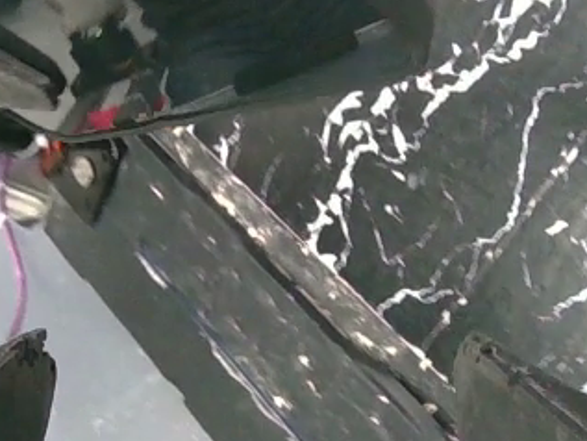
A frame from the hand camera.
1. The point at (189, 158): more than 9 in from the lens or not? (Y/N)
Y.
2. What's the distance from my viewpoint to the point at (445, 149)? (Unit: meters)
About 0.329 m.
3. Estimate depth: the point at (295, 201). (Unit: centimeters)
About 38.7 cm.
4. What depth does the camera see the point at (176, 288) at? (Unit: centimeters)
About 46.0 cm.
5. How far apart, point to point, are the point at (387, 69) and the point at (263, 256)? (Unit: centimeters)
About 25.9 cm.
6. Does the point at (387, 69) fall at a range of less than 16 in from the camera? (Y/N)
Y.
